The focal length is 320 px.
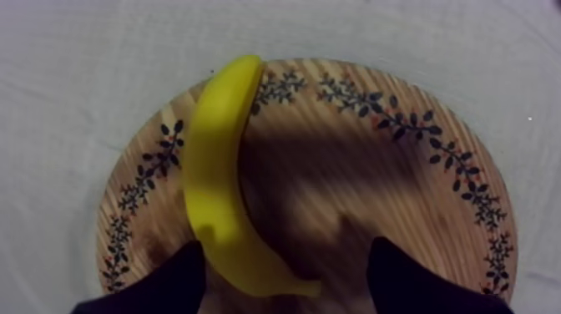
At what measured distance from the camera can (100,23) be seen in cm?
22.0

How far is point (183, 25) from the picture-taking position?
0.694 ft

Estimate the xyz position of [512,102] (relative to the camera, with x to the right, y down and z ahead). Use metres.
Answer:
(0.166, -0.042, 0.185)

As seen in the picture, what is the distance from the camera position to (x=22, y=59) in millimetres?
236

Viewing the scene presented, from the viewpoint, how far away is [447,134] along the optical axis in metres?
0.180

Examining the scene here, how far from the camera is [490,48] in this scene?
0.183 m

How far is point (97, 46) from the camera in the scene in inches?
8.77

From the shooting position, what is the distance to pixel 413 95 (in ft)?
0.592

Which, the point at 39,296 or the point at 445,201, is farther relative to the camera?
the point at 39,296

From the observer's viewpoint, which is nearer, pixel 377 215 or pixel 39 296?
pixel 377 215

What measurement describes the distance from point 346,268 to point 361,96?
115 millimetres

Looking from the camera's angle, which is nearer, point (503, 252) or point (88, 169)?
point (503, 252)

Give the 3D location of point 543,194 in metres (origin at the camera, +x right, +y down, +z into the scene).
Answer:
(0.205, 0.027, 0.187)

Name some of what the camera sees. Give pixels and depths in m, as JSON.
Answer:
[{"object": "wooden board", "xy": [401, 209], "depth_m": 0.196}]

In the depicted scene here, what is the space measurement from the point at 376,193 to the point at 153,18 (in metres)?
0.203

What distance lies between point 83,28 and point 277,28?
0.171 metres

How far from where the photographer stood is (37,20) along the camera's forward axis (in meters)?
0.230

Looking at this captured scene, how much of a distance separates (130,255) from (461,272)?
246mm
